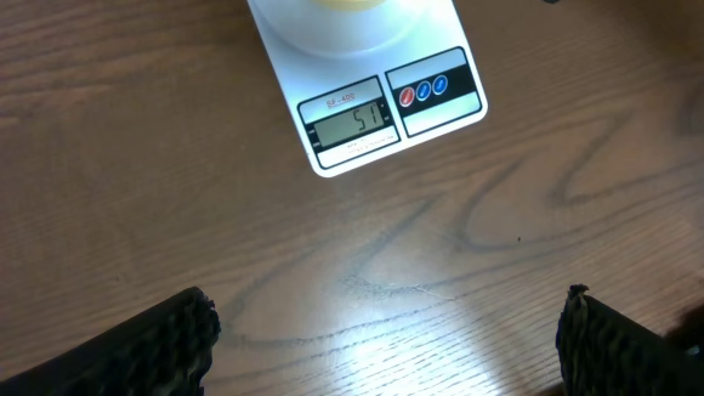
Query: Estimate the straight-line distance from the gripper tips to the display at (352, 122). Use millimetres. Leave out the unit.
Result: 231
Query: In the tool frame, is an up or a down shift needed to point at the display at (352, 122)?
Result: down
